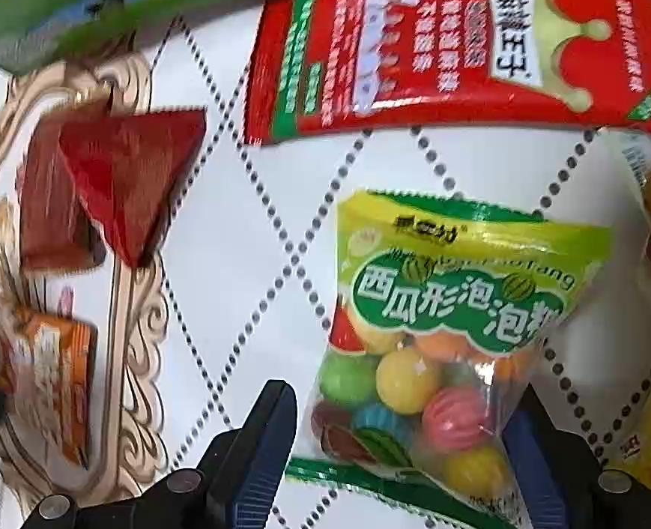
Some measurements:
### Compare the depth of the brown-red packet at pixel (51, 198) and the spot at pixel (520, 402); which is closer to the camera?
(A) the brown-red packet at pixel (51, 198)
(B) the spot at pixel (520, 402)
(B)

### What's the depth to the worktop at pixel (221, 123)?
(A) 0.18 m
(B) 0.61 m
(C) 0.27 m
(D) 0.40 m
(A)

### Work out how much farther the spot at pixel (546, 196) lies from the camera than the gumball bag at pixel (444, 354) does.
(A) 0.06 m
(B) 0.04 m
(B)

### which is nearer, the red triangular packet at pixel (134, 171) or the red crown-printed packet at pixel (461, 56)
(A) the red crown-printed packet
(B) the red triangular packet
(A)

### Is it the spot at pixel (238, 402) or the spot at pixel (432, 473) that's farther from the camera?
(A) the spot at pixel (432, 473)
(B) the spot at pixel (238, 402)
(B)

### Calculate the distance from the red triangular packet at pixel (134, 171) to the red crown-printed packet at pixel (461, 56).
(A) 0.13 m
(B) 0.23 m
(A)

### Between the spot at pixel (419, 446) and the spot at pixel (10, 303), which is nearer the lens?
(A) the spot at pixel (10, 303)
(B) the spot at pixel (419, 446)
(B)

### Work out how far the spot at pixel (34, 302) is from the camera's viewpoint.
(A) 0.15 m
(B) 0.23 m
(B)

